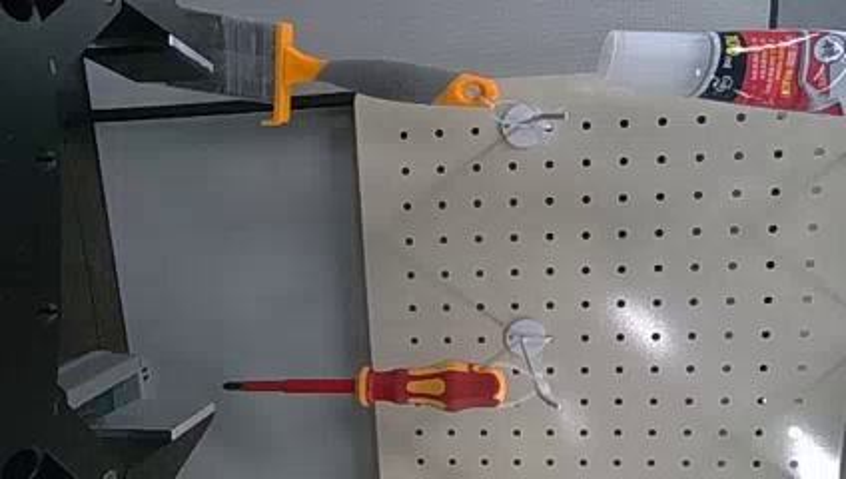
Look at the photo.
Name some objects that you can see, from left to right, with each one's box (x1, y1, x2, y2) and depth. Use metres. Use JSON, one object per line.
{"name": "red yellow screwdriver", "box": [223, 361, 507, 413], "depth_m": 0.282}
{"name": "beige pegboard", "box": [355, 76, 846, 479], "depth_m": 0.347}
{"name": "white hook", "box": [505, 319, 561, 409], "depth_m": 0.363}

